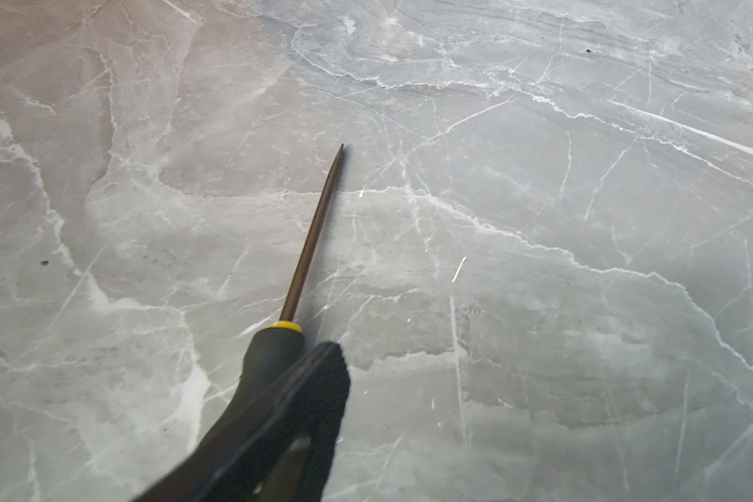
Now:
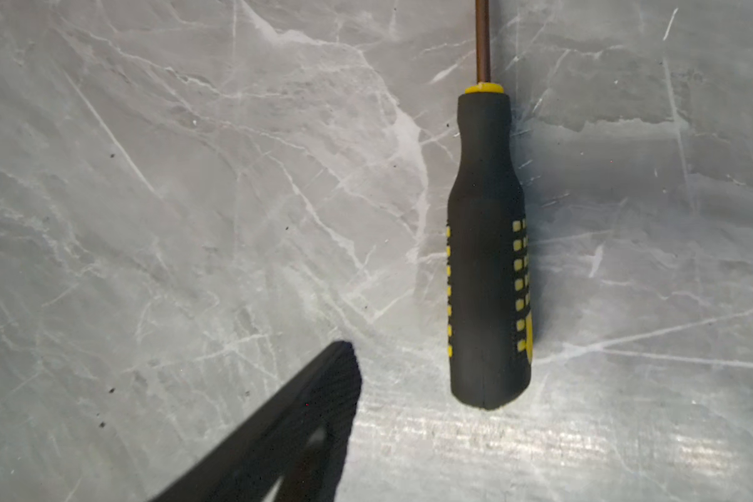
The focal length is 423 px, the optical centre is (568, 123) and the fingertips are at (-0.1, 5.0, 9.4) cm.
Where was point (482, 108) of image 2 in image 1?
[272, 345]
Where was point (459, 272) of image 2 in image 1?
out of view
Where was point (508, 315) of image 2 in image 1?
out of view
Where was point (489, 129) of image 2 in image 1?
[273, 366]
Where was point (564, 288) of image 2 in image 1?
out of view
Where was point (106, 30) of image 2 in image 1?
out of view
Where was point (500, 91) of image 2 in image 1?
[296, 329]
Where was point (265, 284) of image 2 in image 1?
out of view
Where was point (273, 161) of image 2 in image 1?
[24, 441]
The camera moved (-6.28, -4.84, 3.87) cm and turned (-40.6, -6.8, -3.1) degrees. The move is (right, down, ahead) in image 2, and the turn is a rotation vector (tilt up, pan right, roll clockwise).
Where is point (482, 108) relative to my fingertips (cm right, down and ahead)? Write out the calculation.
In image 1: (272, 345)
Lens distortion: small
With the camera's turn undone = (272, 345) rotated by (40.6, 6.8, 3.1) degrees = (359, 10)
Disparity in x = 359 - 482 = -123 px
Pixels from centre = 359 - 568 = -209 px
Depth = (focal length * move right - pixels from centre * move ahead) / disparity = (423 * (-6.28) - (-209) * 3.87) / (-123) = (-2656.44 - (-808.83)) / (-123) = -1847.61 / (-123) = 15.0 cm
Right of the camera = (x - centre x) * depth / focal length = (482 - 568) * 15.0 / 423 = -3.0 cm
Down from the camera = (y - centre y) * depth / focal length = (108 - 123) * 15.0 / 423 = -0.5 cm
From the fingertips = (right, down, depth) - fingertips = (-3.0, -0.5, 15.0) - (-0.1, 5.0, 9.4) = (-2.9, -5.5, 5.6) cm
Would closing now pinch that exact spot? no
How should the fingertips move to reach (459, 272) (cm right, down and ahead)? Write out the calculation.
In image 1: out of view, so can't triangulate
Depth by eye ≈ 13.1 cm
Right of the camera ≈ -3.4 cm
Down from the camera ≈ 4.3 cm
From the fingertips = (right, down, depth) - fingertips = (-3.4, 4.3, 13.1) - (-0.1, 5.0, 9.4) = (-3.3, -0.7, 3.7) cm
Would closing now pinch that exact spot? no
